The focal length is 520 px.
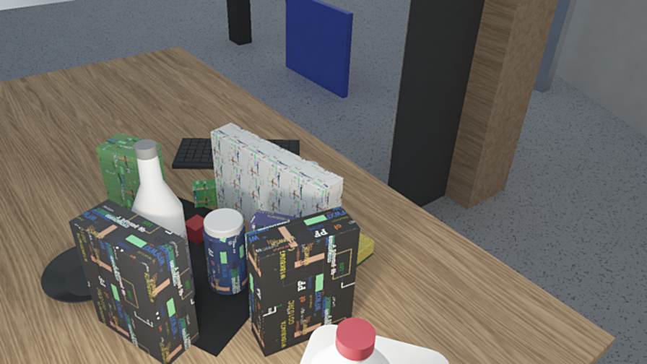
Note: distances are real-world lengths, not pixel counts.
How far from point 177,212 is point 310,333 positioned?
0.28m

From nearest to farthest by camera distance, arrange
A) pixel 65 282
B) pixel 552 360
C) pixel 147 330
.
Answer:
pixel 147 330
pixel 552 360
pixel 65 282

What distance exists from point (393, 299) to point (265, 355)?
249mm

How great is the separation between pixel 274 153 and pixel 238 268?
0.21 m

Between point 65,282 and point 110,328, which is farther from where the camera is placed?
point 65,282

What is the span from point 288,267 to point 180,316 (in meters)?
0.19

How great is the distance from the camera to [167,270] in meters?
0.70

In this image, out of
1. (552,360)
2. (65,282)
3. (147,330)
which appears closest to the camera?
(147,330)

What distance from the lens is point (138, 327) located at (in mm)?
768

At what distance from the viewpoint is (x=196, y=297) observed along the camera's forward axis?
0.90m

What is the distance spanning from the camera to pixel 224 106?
4.964 ft

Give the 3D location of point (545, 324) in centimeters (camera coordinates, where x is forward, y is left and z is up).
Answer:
(87.4, -37.5, -24.1)

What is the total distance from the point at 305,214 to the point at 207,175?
0.41 metres

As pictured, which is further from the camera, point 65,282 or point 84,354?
point 65,282

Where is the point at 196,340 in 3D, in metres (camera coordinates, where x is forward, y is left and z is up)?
(0.819, 0.202, -0.251)

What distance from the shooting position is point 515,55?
191.8 cm

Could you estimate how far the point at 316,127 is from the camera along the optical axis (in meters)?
2.85

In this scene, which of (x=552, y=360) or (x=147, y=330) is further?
(x=552, y=360)

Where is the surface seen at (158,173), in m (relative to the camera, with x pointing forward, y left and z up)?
(0.750, 0.240, 0.012)

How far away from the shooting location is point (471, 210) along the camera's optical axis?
89.25 inches

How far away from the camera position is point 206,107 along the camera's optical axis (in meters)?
1.50

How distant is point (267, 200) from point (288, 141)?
0.40m

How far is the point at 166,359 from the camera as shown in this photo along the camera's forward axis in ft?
2.52
